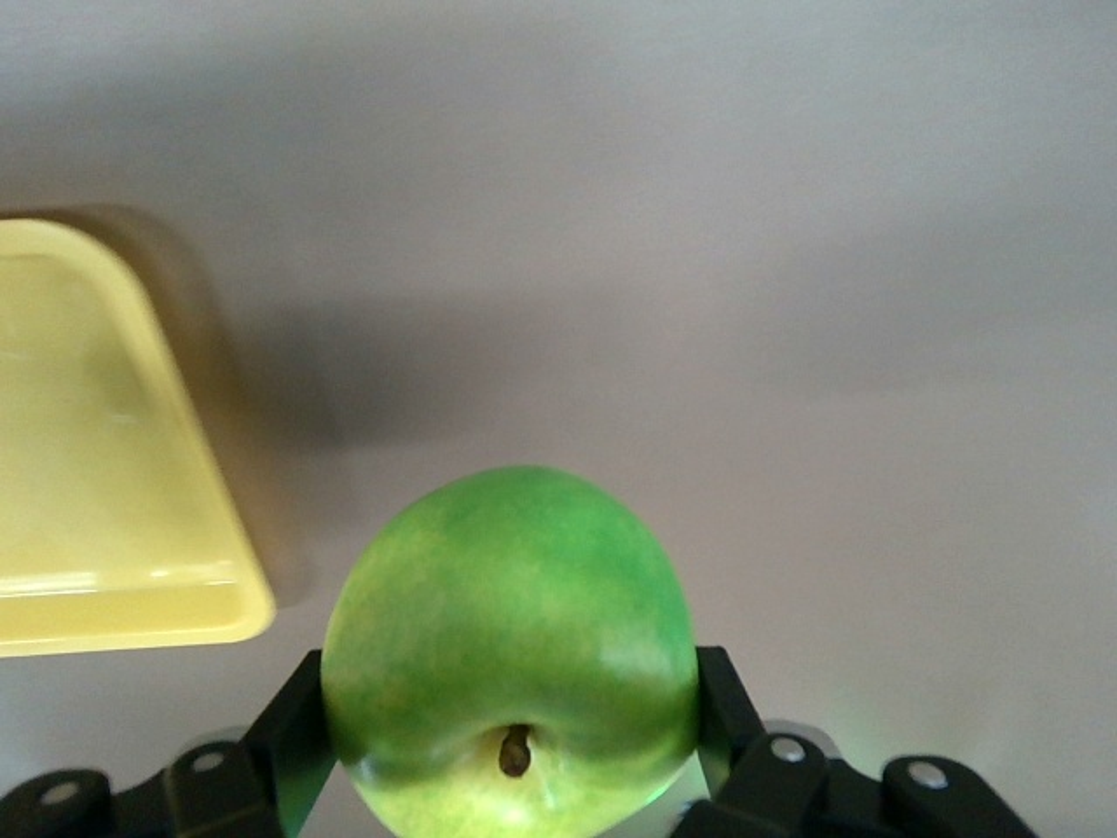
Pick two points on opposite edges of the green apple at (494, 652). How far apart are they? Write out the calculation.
Real span ≈ 7.3 cm
Edge pixels: (323, 652), (693, 652)
Apparent span = 693 - 323 = 370 px
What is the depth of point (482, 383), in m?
0.355
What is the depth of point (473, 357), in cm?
34.6
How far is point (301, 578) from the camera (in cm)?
43.0
